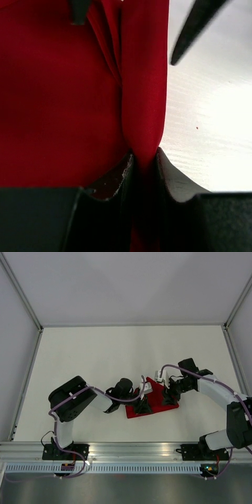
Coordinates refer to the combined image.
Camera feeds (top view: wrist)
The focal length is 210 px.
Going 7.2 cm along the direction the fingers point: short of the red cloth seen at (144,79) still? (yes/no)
No
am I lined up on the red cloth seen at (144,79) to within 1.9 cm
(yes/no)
No
